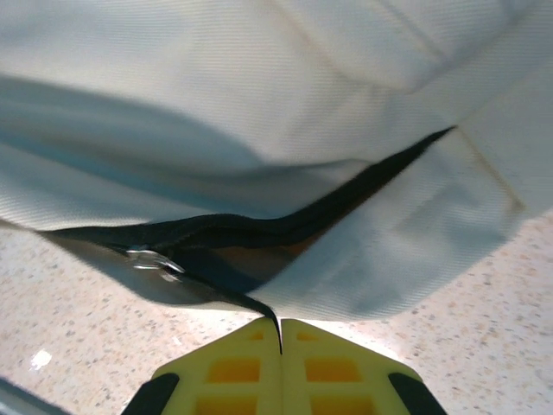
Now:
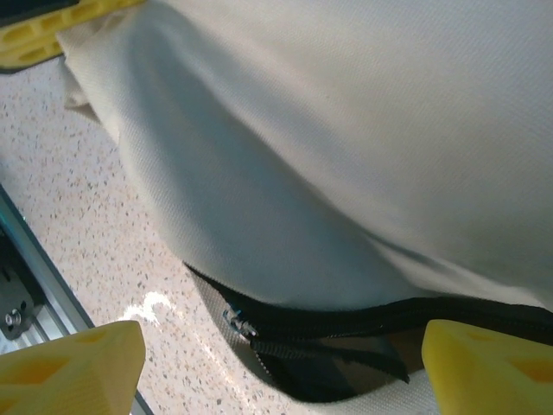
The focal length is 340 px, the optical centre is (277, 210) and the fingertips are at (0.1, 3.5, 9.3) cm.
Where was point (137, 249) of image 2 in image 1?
[53, 302]
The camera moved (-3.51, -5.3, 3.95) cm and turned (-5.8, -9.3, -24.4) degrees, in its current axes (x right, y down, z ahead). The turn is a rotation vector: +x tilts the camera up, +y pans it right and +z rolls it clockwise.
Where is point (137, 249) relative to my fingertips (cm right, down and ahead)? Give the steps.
In image 1: (53, 302)
Lens distortion: small
With the camera's turn undone = (53, 302) rotated by (5.8, 9.3, 24.4) degrees = (116, 181)
Disparity in y = 181 - 249 = -68 px
Pixels from centre = 181 - 210 = -29 px
Depth = (focal length * move down - pixels from centre * move ahead) / disparity = (340 * (-5.3) - (-29) * 3.95) / (-68) = (-1802 - (-114.55)) / (-68) = -1687.45 / (-68) = 24.8 cm
Right of the camera = (x - centre x) * depth / focal length = (137 - 277) * 24.8 / 340 = -10.2 cm
Down from the camera = (y - centre y) * depth / focal length = (249 - 210) * 24.8 / 340 = 2.8 cm
From the fingertips = (right, down, depth) - fingertips = (-10.2, 2.8, 24.8) - (0.1, 3.5, 9.3) = (-10.3, -0.7, 15.5) cm
Is that point where the fingertips would close? no
